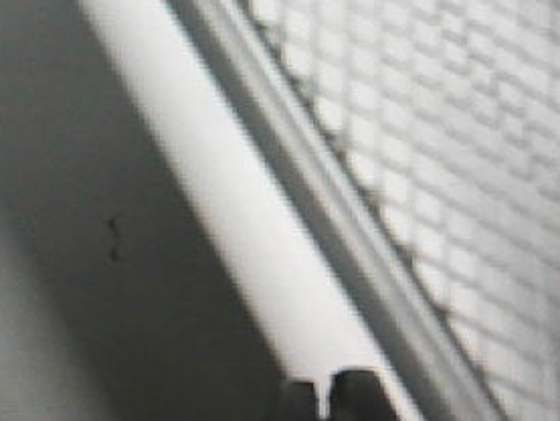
Distance between the surface at (530, 23) and the surface at (318, 166) please
In cm, please. Answer in JSON. Answer: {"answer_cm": 6}
Distance between the surface at (51, 51) and the surface at (136, 262) please
In cm, please. Answer in JSON. Answer: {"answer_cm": 23}
Distance between the surface at (275, 55) and the surface at (81, 403) please
In cm, please. Answer in JSON. Answer: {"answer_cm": 75}
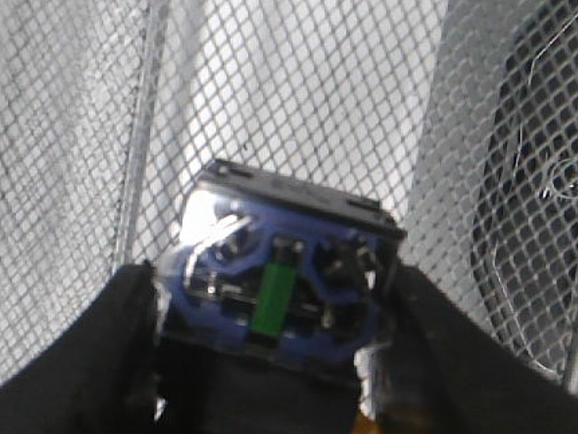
Distance between the surface at (559, 194) and the surface at (533, 430) please
In cm, please. Answer in JSON. Answer: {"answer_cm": 18}
Distance between the surface at (537, 219) and the surface at (212, 110) please
In cm, please. Answer in JSON. Answer: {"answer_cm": 12}
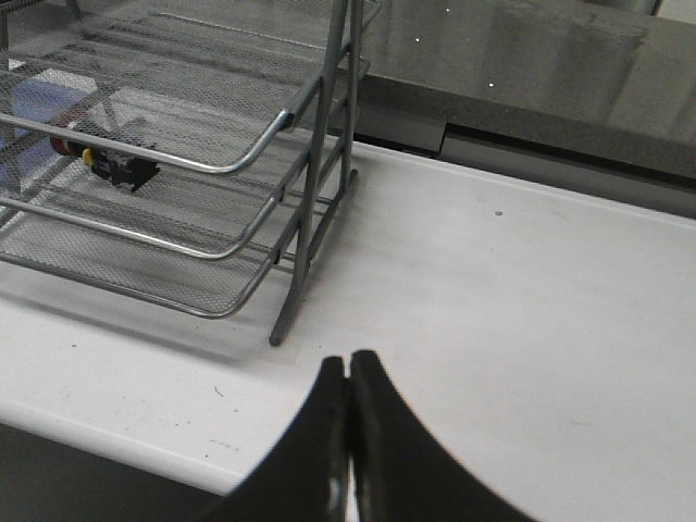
Distance between the surface at (485, 227) and the surface at (280, 24) please
In cm, please. Answer in JSON. Answer: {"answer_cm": 31}
Distance between the surface at (385, 255) and the surface at (135, 126) please
In cm, please. Answer in JSON. Answer: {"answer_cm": 27}
